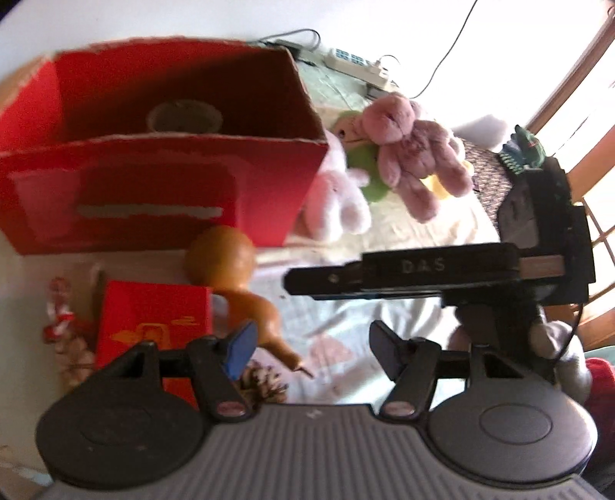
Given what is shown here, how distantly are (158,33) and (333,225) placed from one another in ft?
2.056

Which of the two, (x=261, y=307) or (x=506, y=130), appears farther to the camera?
(x=506, y=130)

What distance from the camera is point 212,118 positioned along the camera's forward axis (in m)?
0.271

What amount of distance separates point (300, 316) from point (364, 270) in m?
0.127

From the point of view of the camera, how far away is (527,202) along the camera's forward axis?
0.136 m

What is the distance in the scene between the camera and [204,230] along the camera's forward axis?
8.94 inches

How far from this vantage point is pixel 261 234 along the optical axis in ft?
0.844

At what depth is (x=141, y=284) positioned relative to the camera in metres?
0.173

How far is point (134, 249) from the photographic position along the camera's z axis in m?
0.220

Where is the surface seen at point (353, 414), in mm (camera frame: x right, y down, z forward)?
(8, 35, 57)

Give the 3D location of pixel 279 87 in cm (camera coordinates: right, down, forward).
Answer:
(-4.0, -18.5, 27.4)

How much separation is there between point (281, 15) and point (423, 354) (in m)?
0.734

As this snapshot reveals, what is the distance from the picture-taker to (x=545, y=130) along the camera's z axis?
3.176 ft

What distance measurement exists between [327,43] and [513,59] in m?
0.732

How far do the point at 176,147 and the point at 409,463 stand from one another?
0.588 ft

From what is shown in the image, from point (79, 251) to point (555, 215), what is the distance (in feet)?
1.188

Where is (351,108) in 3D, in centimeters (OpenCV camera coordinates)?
(6.5, -27.5, 48.4)

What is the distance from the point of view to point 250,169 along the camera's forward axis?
0.183 meters

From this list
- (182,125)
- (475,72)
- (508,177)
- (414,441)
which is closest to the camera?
(414,441)

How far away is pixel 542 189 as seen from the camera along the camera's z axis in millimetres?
126

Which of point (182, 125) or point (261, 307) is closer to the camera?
point (261, 307)

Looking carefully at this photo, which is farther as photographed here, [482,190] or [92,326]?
[482,190]

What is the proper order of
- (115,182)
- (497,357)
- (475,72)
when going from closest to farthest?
(497,357) → (115,182) → (475,72)
